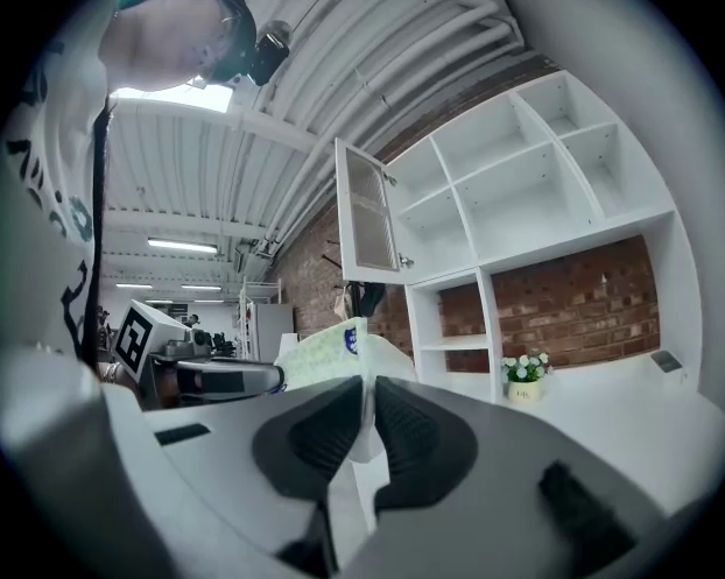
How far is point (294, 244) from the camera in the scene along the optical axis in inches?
106.09

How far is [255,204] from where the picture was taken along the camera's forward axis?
228.8 cm

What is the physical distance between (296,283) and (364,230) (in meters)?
2.13

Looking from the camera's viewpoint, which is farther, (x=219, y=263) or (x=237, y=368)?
(x=219, y=263)

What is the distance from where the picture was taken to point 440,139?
62.0 centimetres

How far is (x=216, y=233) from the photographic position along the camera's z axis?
2412 mm

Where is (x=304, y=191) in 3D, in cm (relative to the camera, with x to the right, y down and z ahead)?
(-65.9, -110.9, 180.1)

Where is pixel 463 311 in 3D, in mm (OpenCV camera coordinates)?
(503, 111, 800)

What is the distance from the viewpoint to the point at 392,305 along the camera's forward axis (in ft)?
3.82

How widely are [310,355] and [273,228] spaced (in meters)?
2.60

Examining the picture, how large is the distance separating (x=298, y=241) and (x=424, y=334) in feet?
7.89

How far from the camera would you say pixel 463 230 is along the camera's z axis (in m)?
0.74

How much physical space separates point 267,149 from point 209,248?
199.4cm

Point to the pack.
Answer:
(325, 353)

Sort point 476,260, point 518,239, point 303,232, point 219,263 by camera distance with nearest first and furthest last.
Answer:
point 476,260
point 518,239
point 303,232
point 219,263

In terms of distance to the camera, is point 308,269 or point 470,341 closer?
point 470,341

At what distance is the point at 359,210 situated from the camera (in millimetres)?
618

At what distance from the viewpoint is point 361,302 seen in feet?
3.29
